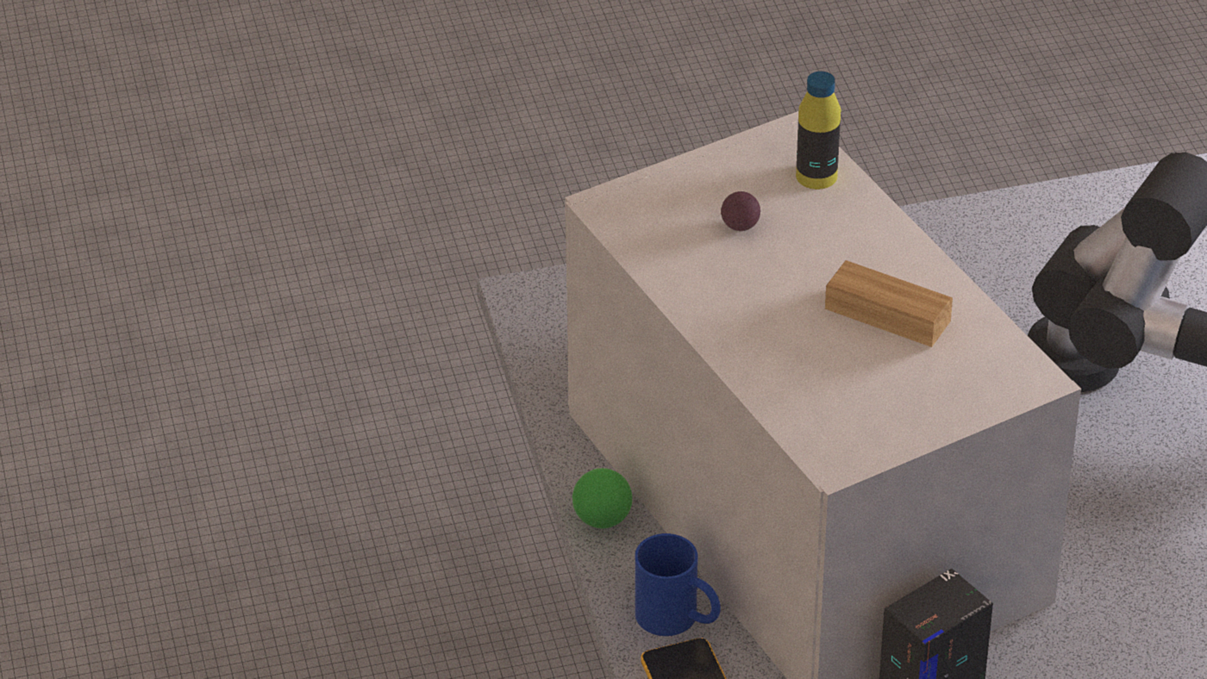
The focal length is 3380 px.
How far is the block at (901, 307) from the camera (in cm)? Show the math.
Actual span ≈ 13.1 cm
Opposite edges: (829, 282), (947, 324)
Apparent span = √((947 − 829)² + (324 − 282)²) = 125 px
Depth = focal length × actual span / apparent span = 3380 × 13.1 / 125 = 354.2 cm
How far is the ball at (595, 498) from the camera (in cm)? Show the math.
Actual span ≈ 6.5 cm
Opposite edges: (572, 498), (632, 498)
Apparent span = 632 − 572 = 60 px
Depth = focal length × actual span / apparent span = 3380 × 6.5 / 60 = 366.2 cm
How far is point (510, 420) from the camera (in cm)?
498.7
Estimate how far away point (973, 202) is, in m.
4.16
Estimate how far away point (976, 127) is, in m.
5.49
